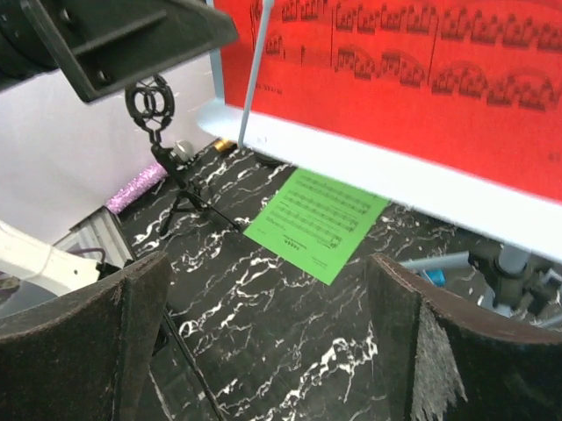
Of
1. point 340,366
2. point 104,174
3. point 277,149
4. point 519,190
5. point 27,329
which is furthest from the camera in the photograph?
point 104,174

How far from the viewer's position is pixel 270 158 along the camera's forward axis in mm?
836

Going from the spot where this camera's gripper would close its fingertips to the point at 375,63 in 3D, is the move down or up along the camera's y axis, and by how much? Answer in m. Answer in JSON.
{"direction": "up", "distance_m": 0.087}

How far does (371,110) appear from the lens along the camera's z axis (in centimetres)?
18.6

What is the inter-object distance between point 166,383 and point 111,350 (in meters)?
0.606

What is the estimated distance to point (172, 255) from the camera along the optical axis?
2.540 feet

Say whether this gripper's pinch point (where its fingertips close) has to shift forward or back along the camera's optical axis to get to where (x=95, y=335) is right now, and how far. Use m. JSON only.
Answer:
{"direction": "back", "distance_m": 0.060}

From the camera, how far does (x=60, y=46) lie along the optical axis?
18.1cm

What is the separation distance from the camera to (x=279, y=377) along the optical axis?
1.913ft

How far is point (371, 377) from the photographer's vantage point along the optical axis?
0.547m

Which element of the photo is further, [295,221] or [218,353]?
[295,221]

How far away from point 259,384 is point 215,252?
0.875 ft

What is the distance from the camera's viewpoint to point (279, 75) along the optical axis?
21.3 centimetres

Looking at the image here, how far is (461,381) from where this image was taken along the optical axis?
6.4 centimetres

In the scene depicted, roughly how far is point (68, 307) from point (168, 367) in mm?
621

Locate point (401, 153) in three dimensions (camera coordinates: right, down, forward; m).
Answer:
(0.059, -0.028, 0.184)

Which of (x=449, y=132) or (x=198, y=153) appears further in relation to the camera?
(x=198, y=153)

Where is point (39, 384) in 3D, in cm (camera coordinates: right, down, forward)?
(-4.4, 3.2, 6.9)

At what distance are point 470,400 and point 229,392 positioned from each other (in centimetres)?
59.6

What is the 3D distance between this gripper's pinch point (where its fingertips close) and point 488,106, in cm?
10.8

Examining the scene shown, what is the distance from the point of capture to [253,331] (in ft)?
2.091

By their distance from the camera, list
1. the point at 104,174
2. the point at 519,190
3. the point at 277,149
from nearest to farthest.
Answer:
the point at 519,190 < the point at 277,149 < the point at 104,174

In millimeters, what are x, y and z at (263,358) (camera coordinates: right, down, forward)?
(-27, 237, 606)

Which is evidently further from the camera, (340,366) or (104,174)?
(104,174)

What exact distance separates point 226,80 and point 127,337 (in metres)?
0.181

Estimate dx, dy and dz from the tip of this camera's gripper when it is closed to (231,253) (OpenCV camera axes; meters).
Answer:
(-0.090, 0.063, 0.589)

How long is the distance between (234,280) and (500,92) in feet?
1.997
